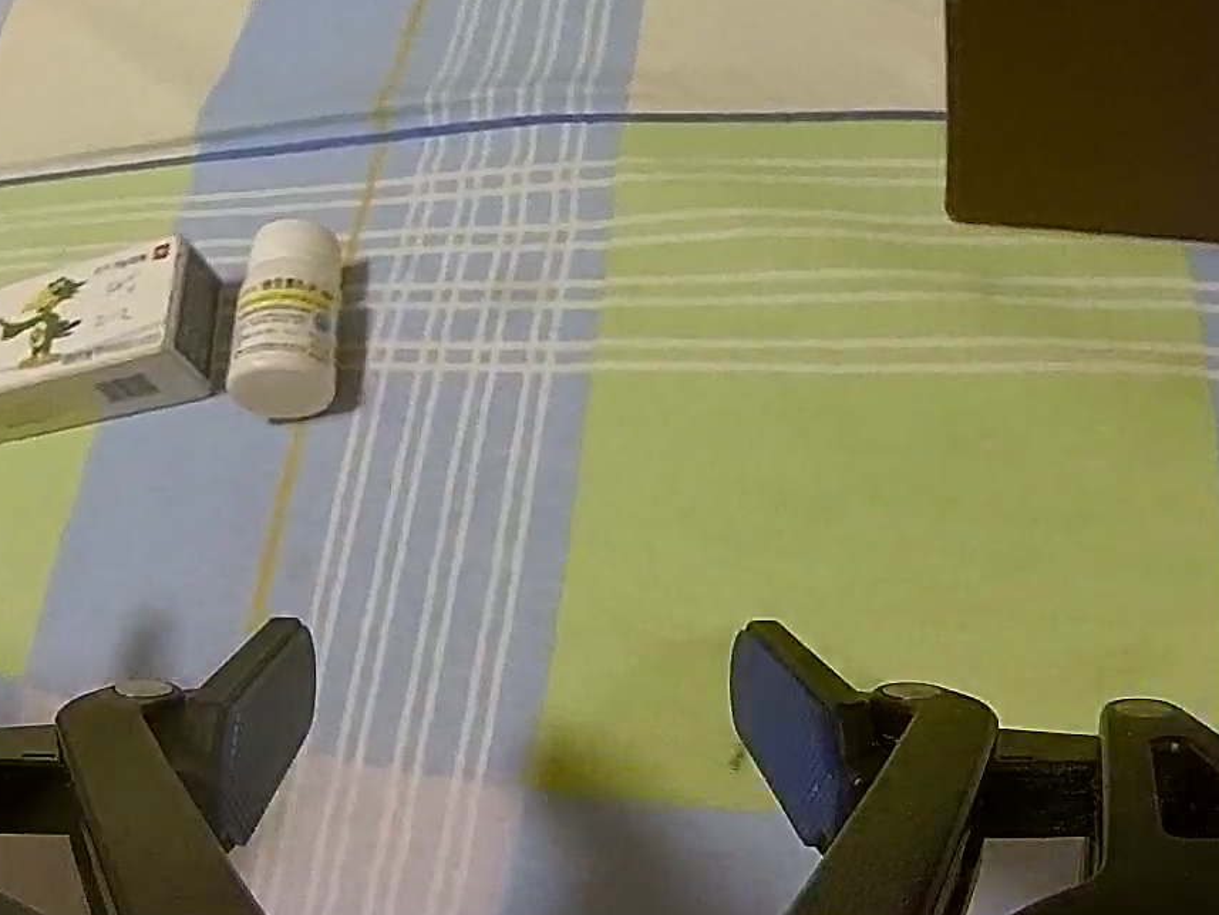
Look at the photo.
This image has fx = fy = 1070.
The real-world width of the small white pill bottle is close to 3 cm.
Judging from the image, the small white pill bottle is about 5 cm long.
